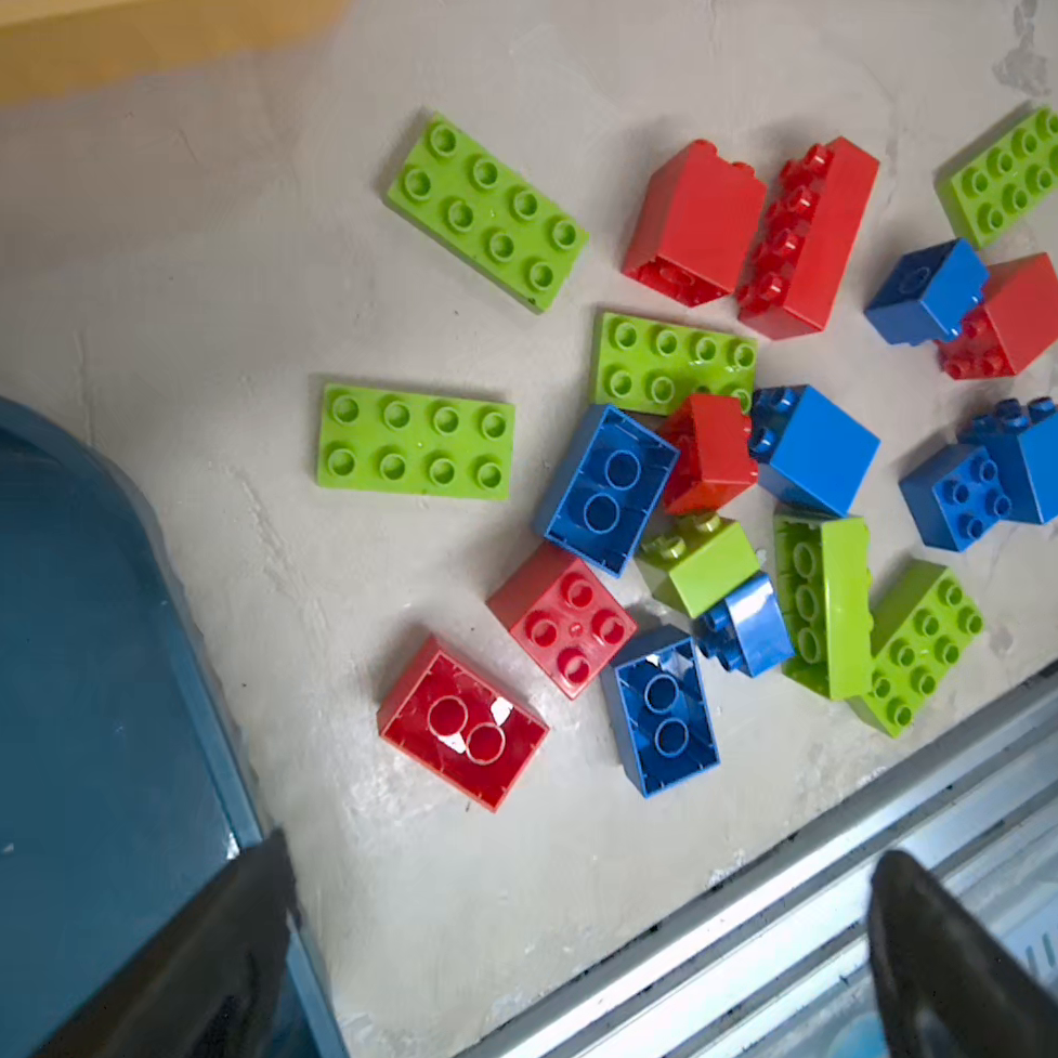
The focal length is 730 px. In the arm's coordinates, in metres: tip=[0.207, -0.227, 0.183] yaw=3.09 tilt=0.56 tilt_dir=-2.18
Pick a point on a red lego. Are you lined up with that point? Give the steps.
Red lego: at (449, 719)
Spot straight below the gripper: (442, 642)
Error right in the picture ≈ 0.002 m
Error up in the picture ≈ -0.025 m
Picture right, in the arm's axes = (cos(yaw), sin(yaw)) = (cos(3.09), sin(3.09)) = (-0.999, 0.052)
Picture up, in the arm's axes = (-sin(yaw), cos(yaw)) = (-0.052, -0.999)
Move = error right · picture right + error up · picture up = 0.002 · (-0.999, 0.052) + (-0.025) · (-0.052, -0.999) = (-0.001, 0.025) m
Goal = tip + move = (0.207, -0.227) + (-0.001, 0.025) = (0.206, -0.202) m
Length of the move = √((-0.001)² + 0.025²) = 0.025 m
Lined up (within 0.02 m)? 0.025 ≥ 0.02, so no
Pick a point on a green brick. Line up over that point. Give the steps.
Green brick: at (457, 191)
Spot straight below the gripper: (442, 642)
Error right in the picture ≈ 0.005 m
Error up in the picture ≈ 0.140 m
Picture right, in the arm's axes = (cos(yaw), sin(yaw)) = (cos(3.09), sin(3.09)) = (-0.999, 0.052)
Picture up, in the arm's axes = (-sin(yaw), cos(yaw)) = (-0.052, -0.999)
Move = error right · picture right + error up · picture up = 0.005 · (-0.999, 0.052) + 0.140 · (-0.052, -0.999) = (-0.012, -0.140) m
Goal = tip + move = (0.207, -0.227) + (-0.012, -0.140) = (0.195, -0.367) m
Length of the move = √((-0.012)² + (-0.140)²) = 0.141 m
Lined up before the move (within 0.02 m)? 0.141 ≥ 0.02, so no
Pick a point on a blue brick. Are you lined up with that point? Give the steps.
Blue brick: at (609, 484)
Spot straight below the gripper: (442, 642)
Error right in the picture ≈ 0.057 m
Error up in the picture ≈ 0.049 m
Picture right, in the arm's axes = (cos(yaw), sin(yaw)) = (cos(3.09), sin(3.09)) = (-0.999, 0.052)
Picture up, in the arm's axes = (-sin(yaw), cos(yaw)) = (-0.052, -0.999)
Move = error right · picture right + error up · picture up = 0.057 · (-0.999, 0.052) + 0.049 · (-0.052, -0.999) = (-0.059, -0.046) m
Goal = tip + move = (0.207, -0.227) + (-0.059, -0.046) = (0.148, -0.273) m
Length of the move = √((-0.059)² + (-0.046)²) = 0.075 m
Lined up (within 0.02 m)? 0.075 ≥ 0.02, so no
